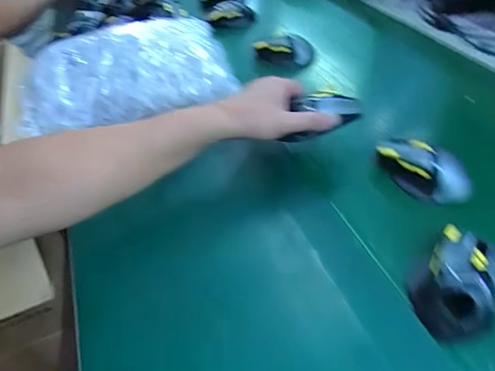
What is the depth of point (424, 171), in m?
0.43
